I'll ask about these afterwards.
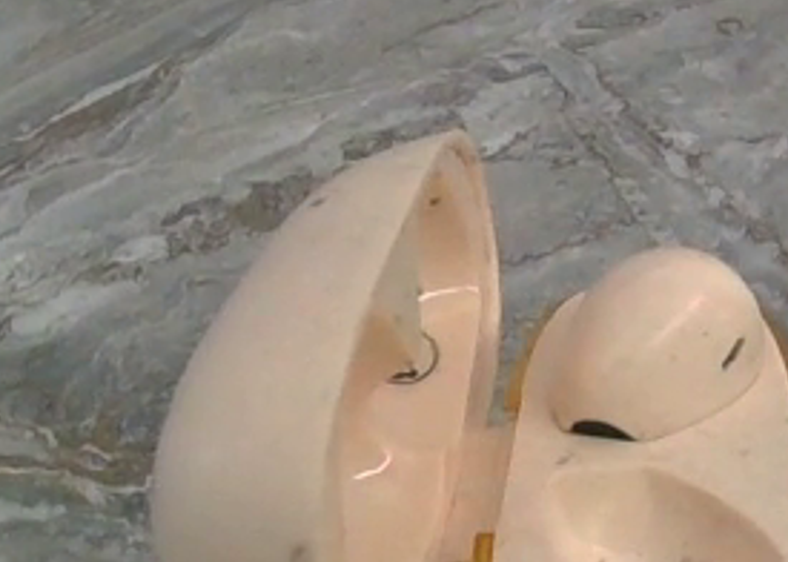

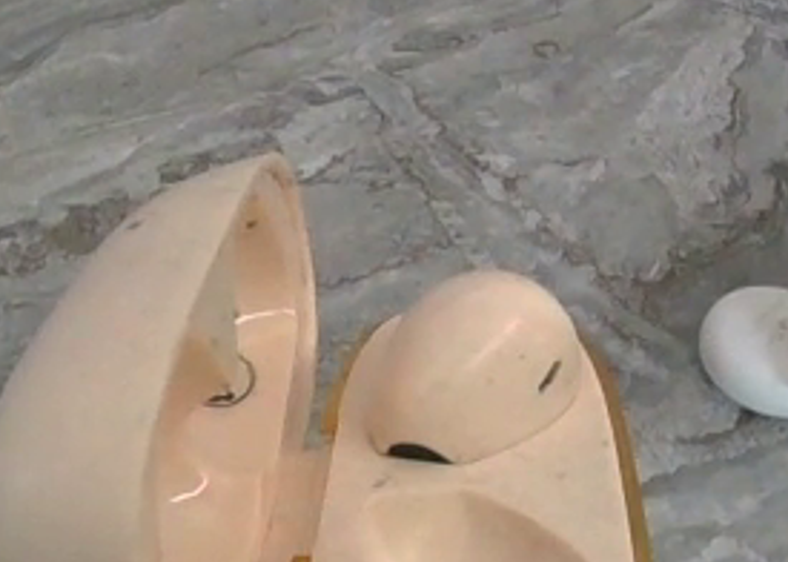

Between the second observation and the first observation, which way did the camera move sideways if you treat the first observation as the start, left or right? Right.
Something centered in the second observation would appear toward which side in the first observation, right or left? Right.
